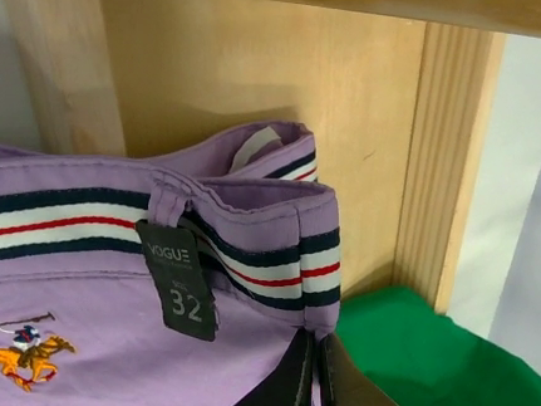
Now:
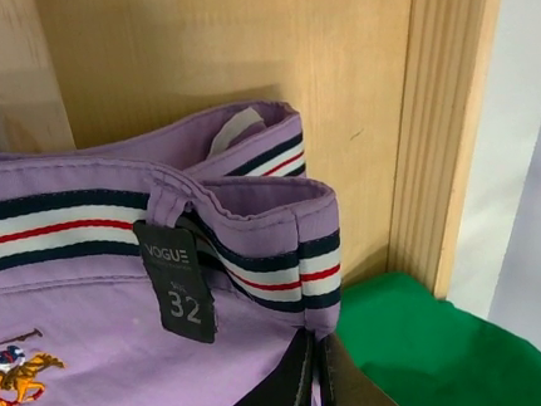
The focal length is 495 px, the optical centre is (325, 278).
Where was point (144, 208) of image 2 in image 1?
moved
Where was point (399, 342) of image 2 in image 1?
[399, 353]
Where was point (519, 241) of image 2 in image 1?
[519, 266]
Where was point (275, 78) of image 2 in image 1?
[298, 102]
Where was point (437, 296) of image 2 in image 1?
[437, 311]
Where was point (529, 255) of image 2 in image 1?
[529, 280]
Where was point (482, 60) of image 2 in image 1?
[487, 94]
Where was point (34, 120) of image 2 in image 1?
[95, 127]
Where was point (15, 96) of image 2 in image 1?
[82, 107]
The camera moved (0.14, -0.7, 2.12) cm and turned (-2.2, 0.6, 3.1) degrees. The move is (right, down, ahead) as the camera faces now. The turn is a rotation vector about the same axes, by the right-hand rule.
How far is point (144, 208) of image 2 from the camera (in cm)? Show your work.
Same point in image 1: it moved, so can't triangulate
Depth by eye ~ 14.5 cm
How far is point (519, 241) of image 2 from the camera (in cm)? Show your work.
Same point in image 1: (519, 266)
Lens distortion: small
With the camera's turn undone = (519, 266) rotated by (2.2, -0.6, -3.1) degrees = (512, 237)
Disparity in x = 512 - 519 = -7 px, too small to triangulate
Depth by eye ~ 52.6 cm
